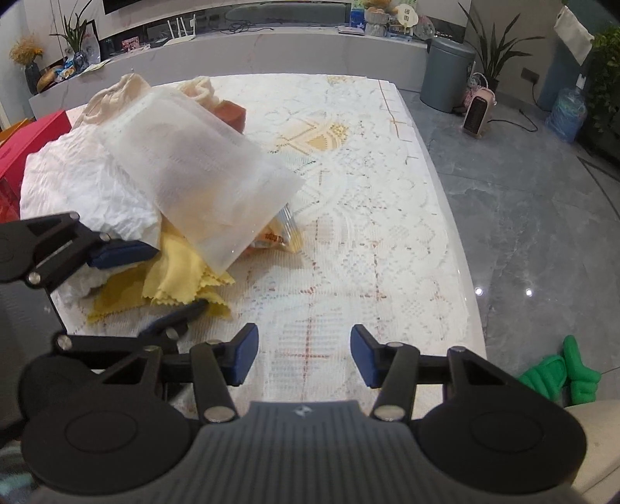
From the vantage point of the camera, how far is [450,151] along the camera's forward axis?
1.024m

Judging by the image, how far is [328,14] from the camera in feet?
4.165

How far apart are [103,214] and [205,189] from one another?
7.5 centimetres

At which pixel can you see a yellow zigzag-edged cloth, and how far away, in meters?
(182, 279), 0.173 meters

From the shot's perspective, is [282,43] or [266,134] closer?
[266,134]

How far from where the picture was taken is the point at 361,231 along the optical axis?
225 millimetres

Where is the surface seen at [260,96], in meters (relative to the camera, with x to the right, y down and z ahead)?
(-0.068, -0.243, 0.373)

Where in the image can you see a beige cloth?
(116, 97)

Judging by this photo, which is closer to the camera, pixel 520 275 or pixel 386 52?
pixel 520 275

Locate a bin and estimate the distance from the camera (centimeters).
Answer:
(446, 74), 109.2 centimeters

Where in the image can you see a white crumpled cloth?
(81, 182)

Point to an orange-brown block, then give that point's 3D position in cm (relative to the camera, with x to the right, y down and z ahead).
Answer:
[233, 113], at (-7.0, -14.1, 24.1)

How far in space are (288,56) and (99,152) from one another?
154.8cm

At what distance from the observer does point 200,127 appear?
6.94 inches

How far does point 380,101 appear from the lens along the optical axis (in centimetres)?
37.8

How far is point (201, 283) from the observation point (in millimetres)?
182

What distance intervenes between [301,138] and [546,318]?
31.51 inches

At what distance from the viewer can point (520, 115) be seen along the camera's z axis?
4.603 ft

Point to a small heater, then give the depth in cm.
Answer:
[479,113], 99.3 cm

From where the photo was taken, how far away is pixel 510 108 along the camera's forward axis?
145.1 cm

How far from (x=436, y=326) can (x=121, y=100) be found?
292 millimetres

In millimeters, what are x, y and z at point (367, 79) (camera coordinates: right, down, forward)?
(108, -327, 437)
